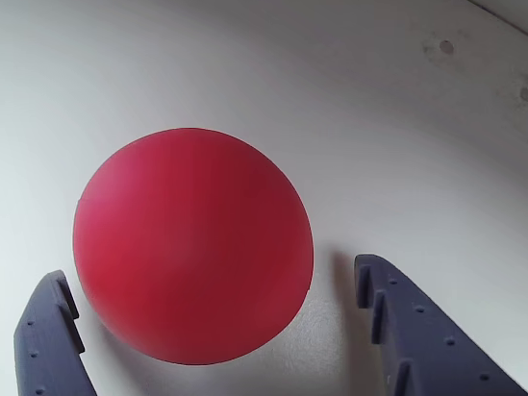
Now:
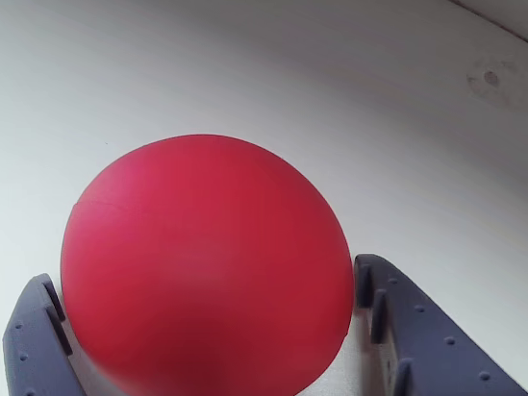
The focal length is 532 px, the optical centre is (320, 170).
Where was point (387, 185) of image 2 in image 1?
[347, 152]
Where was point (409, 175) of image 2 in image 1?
[367, 142]
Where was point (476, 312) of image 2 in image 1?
[428, 266]
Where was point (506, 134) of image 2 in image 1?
[458, 101]
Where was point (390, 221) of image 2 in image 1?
[350, 185]
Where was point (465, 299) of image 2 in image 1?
[418, 254]
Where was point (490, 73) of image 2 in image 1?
[445, 42]
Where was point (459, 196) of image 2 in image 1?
[412, 161]
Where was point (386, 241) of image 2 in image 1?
[346, 204]
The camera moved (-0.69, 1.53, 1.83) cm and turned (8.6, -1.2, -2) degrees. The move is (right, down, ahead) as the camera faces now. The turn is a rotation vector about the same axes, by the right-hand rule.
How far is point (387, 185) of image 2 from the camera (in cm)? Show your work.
Match in image 1: (347, 152)
Lens distortion: small
Corrected for the turn = (347, 152) rotated by (-8.6, 1.2, 2) degrees = (358, 233)
Parallax in y = 233 - 185 = 48 px
Pixels from centre = 233 - 170 = 63 px
Depth = (focal length × move down - pixels from centre × move ahead) / parallax = (532 × 1.53 - 63 × 1.83) / 48 = (813.96 - 115.29) / 48 = 698.67 / 48 = 14.6 cm
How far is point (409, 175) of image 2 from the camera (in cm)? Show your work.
Match in image 1: (367, 142)
Lens distortion: small
Corrected for the turn = (367, 142) rotated by (-8.6, 1.2, 2) degrees = (378, 224)
Parallax in y = 224 - 175 = 49 px
Pixels from centre = 224 - 170 = 54 px
Depth = (focal length × move down - pixels from centre × move ahead) / parallax = (532 × 1.53 - 54 × 1.83) / 49 = (813.96 - 98.82) / 49 = 715.14 / 49 = 14.6 cm
